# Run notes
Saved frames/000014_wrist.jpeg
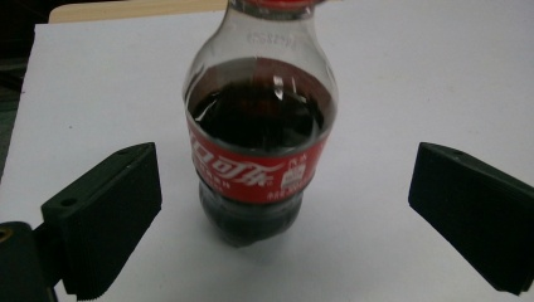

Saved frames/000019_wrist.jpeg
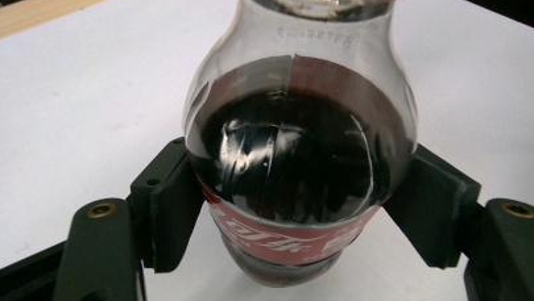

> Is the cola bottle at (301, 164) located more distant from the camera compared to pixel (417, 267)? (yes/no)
No
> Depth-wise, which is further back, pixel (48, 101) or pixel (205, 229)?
pixel (48, 101)
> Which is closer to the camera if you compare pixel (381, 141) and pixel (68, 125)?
pixel (381, 141)
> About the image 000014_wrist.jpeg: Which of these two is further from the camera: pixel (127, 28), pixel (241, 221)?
pixel (127, 28)
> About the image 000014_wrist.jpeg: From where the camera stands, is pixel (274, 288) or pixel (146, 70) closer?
pixel (274, 288)
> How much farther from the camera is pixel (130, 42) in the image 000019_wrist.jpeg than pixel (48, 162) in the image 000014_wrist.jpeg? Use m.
0.105
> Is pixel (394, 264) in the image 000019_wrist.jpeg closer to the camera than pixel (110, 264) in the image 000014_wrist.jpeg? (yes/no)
No
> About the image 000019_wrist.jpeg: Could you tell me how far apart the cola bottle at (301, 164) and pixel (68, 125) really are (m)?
0.246
